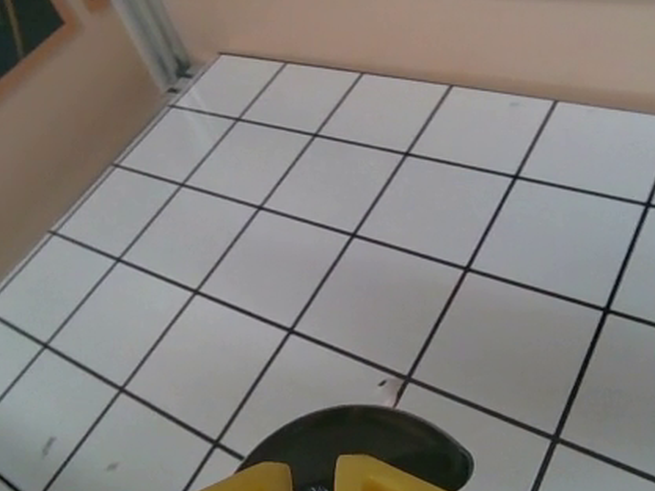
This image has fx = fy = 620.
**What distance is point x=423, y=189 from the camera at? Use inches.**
21.0

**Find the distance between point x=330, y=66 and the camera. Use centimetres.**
68.3

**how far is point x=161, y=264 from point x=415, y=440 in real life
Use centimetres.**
47.1

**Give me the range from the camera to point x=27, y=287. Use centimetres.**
57.7

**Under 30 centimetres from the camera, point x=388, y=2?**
No.

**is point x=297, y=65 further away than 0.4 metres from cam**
Yes.

